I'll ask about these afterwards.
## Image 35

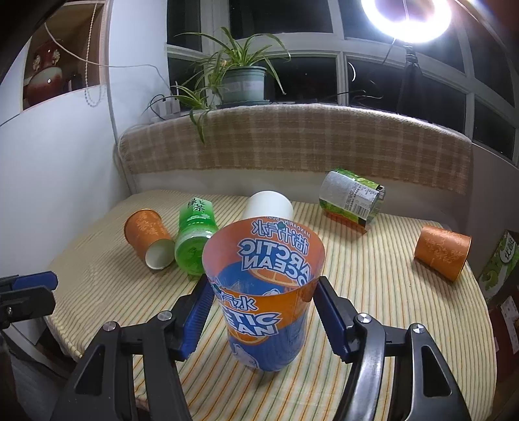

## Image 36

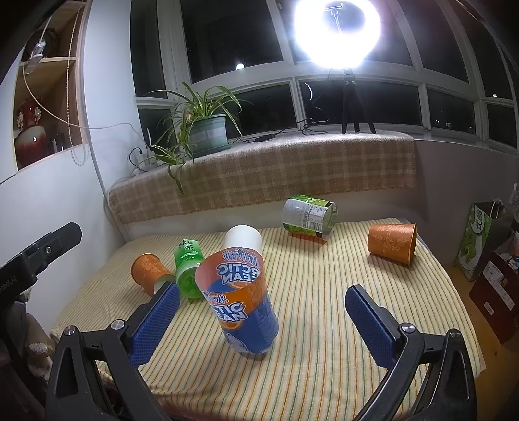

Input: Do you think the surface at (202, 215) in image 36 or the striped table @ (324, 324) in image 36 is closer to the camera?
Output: The striped table @ (324, 324) in image 36.
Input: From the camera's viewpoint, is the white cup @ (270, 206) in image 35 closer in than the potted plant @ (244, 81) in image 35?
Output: Yes.
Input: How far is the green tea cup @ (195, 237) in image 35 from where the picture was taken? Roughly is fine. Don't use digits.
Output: Twenty-two centimetres.
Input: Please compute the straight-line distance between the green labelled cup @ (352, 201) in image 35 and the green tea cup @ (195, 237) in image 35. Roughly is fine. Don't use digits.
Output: Twenty-three centimetres.
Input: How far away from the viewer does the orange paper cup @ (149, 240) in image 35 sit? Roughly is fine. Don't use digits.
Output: Twenty-four centimetres.
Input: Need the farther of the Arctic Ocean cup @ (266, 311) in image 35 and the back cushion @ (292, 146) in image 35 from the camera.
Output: The back cushion.
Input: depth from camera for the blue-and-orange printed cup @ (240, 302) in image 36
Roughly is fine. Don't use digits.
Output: Sixteen centimetres.
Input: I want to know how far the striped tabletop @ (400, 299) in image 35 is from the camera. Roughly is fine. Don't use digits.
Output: Nineteen centimetres.
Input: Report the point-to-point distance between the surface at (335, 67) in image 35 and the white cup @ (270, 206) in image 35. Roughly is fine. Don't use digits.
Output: One hundred four centimetres.
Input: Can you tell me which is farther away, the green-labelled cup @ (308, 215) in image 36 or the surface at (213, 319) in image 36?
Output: The green-labelled cup @ (308, 215) in image 36.
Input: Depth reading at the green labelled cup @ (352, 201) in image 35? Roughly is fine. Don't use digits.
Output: Twenty-eight centimetres.
